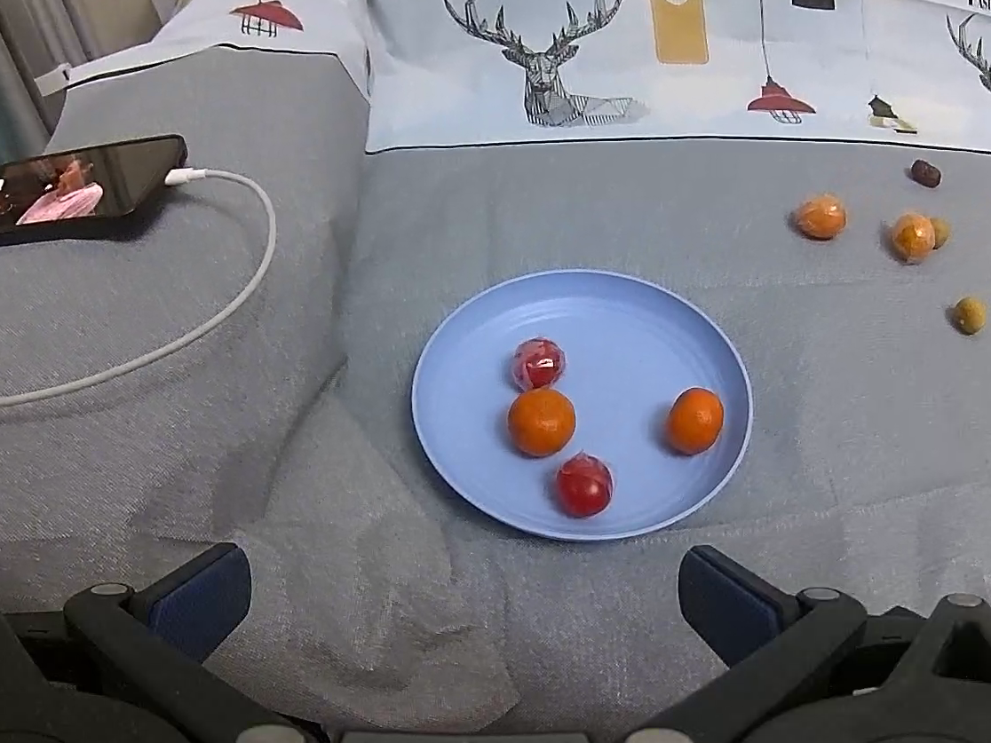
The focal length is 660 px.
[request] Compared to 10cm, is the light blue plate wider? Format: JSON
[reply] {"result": true}
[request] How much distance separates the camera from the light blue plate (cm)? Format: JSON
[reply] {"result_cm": 41.4}
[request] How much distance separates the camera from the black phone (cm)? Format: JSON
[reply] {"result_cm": 30.2}
